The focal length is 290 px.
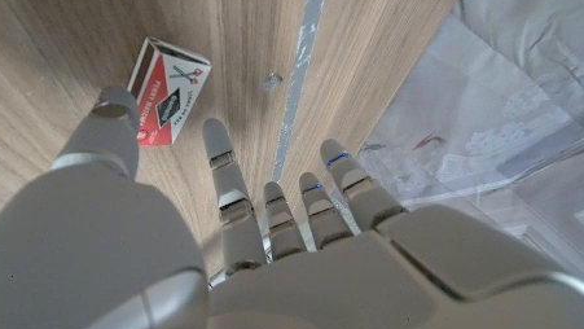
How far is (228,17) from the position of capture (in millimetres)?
158

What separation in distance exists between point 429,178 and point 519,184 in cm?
12.2

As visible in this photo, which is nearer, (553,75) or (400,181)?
(553,75)

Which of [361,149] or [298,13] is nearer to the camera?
[298,13]

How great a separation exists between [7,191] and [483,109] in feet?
1.618

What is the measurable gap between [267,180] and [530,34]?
1.042 ft

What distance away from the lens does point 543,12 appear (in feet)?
1.113

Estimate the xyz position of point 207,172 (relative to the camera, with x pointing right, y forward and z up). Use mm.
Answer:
(-79, 258, -8)

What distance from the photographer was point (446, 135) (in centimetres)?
47.3

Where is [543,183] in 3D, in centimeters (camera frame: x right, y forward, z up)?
(30.4, 40.6, -2.4)

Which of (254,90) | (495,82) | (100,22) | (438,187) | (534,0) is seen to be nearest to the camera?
(100,22)

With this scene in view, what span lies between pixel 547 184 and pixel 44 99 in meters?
0.509

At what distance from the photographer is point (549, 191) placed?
0.405 meters

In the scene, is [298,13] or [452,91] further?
[452,91]

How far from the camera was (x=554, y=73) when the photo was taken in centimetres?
35.3

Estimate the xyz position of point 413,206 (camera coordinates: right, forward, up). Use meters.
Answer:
(0.227, 0.590, -0.077)

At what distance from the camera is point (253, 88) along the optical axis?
21.8cm

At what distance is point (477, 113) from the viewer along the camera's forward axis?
428 mm

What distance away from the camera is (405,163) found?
0.557 meters

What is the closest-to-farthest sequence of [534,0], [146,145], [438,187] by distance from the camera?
[146,145] → [534,0] → [438,187]

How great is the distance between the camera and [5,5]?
8.6cm

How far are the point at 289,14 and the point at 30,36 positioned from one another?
0.141 meters

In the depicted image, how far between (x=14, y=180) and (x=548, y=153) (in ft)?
1.662
